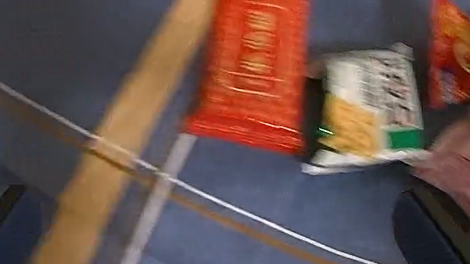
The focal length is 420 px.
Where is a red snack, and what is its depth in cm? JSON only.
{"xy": [252, 84], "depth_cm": 22.6}
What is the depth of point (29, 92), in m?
0.231
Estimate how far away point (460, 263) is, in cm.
7.1
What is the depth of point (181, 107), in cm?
22.9
